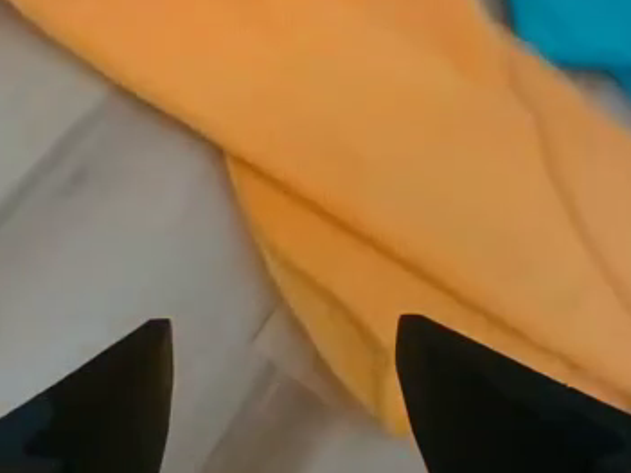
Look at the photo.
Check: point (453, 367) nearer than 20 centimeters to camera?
Yes.
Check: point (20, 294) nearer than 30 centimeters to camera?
Yes.
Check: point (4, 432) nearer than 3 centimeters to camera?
No.
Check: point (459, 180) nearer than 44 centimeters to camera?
Yes.
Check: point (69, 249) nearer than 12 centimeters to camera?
No.
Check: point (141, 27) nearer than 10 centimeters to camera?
No.
